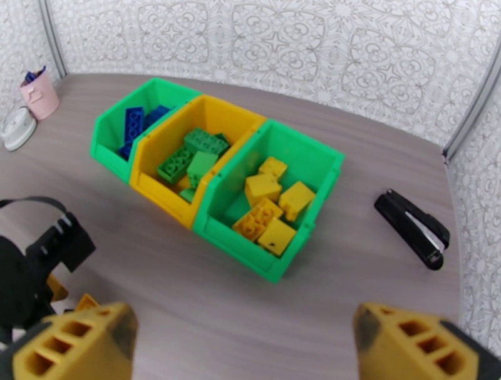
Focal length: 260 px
> Which arrow key, left or right, moves a cursor on this image from the yellow brick at (294, 199) toward the black stapler?
(A) right
(B) left
(A)
> If I drag the black stapler straight toward the yellow brick at (294, 199), which way does it move in the image, left or right?
(A) left
(B) right
(A)
